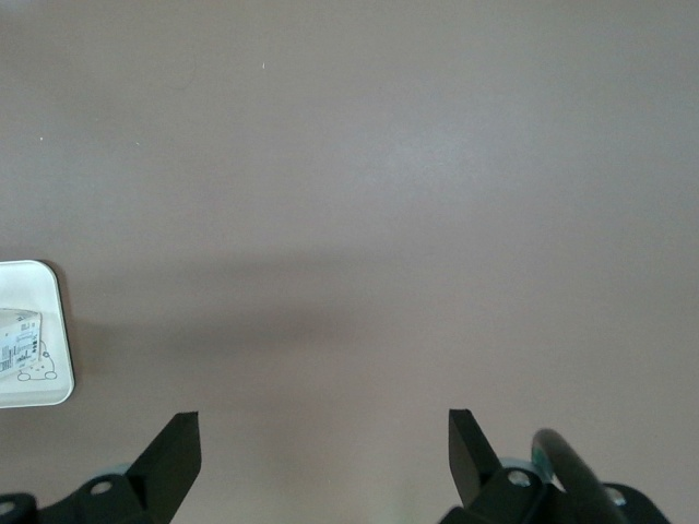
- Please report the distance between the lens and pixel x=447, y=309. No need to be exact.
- 61 cm
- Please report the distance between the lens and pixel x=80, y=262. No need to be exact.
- 61 cm
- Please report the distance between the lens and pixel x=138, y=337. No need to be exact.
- 63 cm
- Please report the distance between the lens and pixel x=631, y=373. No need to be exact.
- 62 cm
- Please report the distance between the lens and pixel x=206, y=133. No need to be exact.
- 57 cm
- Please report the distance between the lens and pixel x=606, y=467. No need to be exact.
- 65 cm
